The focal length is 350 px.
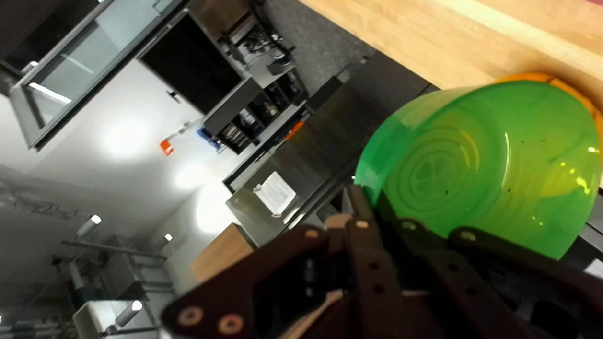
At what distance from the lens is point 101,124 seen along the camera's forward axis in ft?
13.404

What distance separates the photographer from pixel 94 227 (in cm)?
481.5

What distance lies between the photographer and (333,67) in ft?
13.842

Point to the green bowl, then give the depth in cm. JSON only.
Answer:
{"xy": [440, 166], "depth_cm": 19.6}

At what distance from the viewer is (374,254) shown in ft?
0.332

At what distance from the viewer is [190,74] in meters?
4.046

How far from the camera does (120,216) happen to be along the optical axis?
5185 mm

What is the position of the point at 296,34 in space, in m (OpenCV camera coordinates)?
(-0.057, -1.684, 4.400)

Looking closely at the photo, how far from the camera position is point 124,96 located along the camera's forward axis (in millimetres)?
4031

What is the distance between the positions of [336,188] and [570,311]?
2484mm

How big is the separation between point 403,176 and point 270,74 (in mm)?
4727

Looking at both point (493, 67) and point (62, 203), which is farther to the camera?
point (62, 203)

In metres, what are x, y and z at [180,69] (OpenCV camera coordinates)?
(-1.348, -1.117, 3.932)

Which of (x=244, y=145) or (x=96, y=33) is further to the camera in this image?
(x=244, y=145)

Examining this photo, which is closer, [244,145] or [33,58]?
[33,58]

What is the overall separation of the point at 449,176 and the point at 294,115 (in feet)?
17.753

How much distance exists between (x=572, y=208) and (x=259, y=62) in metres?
4.743

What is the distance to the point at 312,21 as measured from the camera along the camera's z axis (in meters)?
4.021
